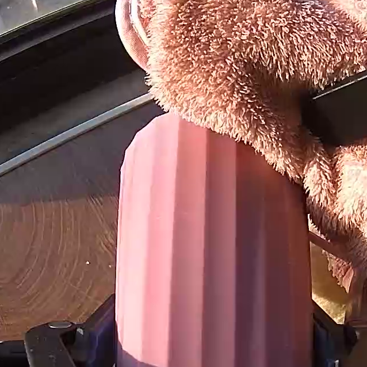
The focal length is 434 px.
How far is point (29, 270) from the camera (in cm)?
24.4
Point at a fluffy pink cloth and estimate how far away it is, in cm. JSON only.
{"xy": [272, 58], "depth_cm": 11.2}
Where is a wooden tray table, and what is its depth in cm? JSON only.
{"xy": [2, 248], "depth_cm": 25.3}
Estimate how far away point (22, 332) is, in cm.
21.9
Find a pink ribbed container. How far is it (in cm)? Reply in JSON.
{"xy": [211, 270], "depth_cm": 9.6}
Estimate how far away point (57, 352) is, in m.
0.08
